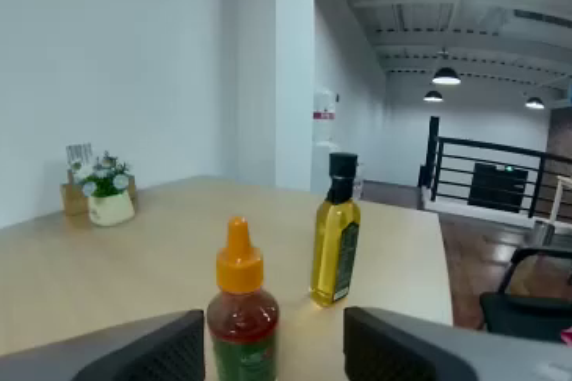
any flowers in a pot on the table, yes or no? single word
Yes
Estimate the oil bottle at (x=334, y=232)'s real width, not how big it looks in the image. Answer in centimeters.
Approximately 5.1 centimetres.
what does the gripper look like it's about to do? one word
Grasping
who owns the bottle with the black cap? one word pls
Unknown
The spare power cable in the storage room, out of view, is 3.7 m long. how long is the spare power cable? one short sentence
The spare power cable is 3.7 m long.
